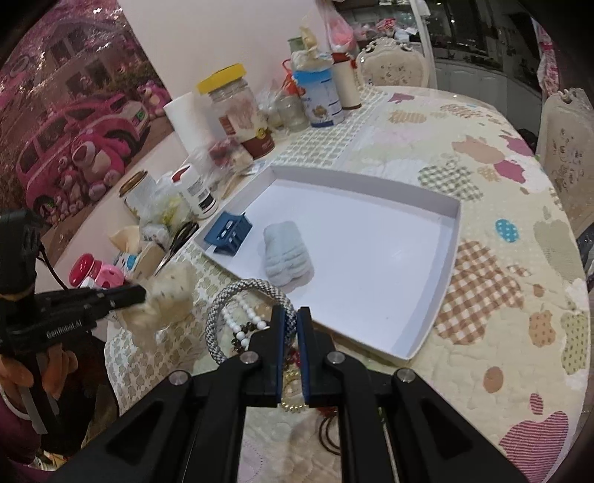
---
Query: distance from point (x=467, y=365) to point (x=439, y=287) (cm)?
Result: About 8.5 centimeters
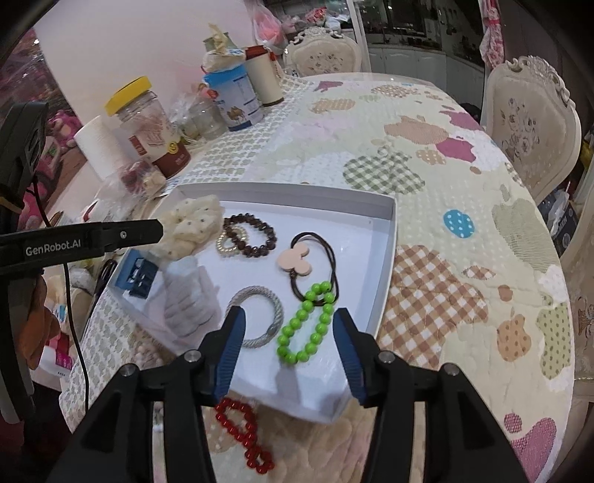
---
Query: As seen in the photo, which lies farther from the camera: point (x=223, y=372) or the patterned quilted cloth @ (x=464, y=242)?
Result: The patterned quilted cloth @ (x=464, y=242)
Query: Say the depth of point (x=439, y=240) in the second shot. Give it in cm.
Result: About 19.8 centimeters
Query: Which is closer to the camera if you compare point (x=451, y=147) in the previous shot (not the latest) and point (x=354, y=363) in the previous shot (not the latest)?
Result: Point (x=354, y=363) in the previous shot (not the latest)
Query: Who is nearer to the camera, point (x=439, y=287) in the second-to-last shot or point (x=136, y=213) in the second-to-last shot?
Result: Point (x=439, y=287) in the second-to-last shot
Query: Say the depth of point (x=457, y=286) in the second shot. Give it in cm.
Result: About 16.7 centimeters
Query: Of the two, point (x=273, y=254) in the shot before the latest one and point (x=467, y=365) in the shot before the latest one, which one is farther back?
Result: Point (x=273, y=254) in the shot before the latest one
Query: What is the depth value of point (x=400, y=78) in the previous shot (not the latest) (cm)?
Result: About 97.3 centimeters
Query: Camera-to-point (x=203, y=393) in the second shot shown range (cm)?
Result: About 6.3 centimeters
